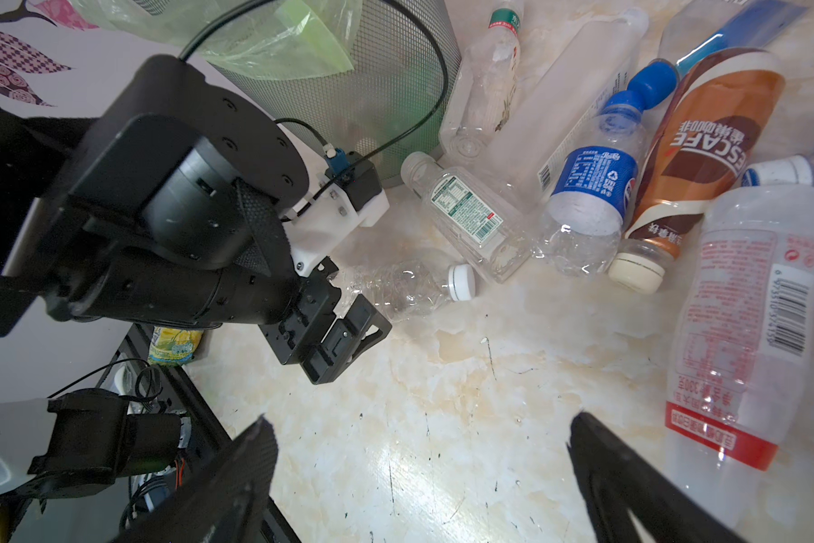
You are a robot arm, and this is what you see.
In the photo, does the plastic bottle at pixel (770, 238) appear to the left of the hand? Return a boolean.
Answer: False
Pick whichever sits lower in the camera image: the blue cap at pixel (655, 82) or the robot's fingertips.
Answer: The robot's fingertips.
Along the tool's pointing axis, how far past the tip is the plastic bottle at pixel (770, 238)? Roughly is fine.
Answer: Around 90 mm.
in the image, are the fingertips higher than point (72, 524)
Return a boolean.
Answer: True.
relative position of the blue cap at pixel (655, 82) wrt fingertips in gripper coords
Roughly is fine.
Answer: Right: 196 mm / up: 96 mm / forward: 220 mm.
